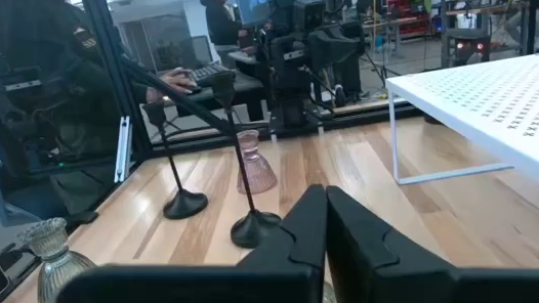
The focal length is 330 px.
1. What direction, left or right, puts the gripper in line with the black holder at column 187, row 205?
left
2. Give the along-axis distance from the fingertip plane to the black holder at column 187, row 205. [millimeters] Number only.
346
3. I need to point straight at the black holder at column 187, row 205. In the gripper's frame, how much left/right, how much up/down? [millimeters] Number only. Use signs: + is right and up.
(-175, -212)
